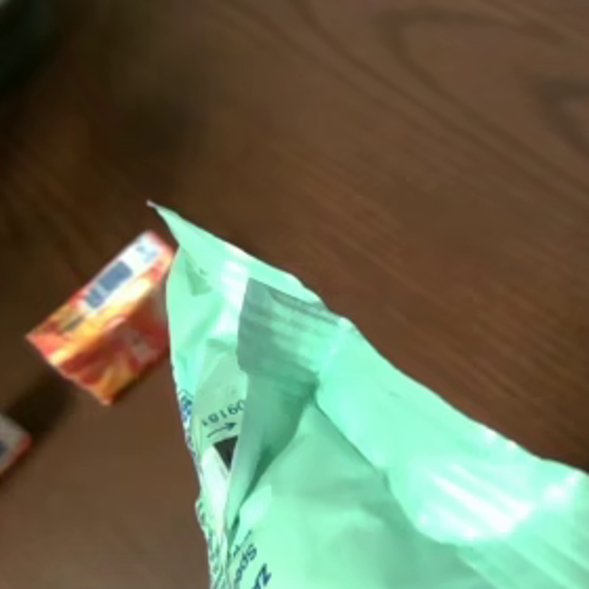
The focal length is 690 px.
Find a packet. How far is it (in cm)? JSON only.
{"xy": [102, 339], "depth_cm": 30.4}
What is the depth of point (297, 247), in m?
0.362
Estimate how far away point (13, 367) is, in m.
0.363
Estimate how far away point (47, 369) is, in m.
0.358
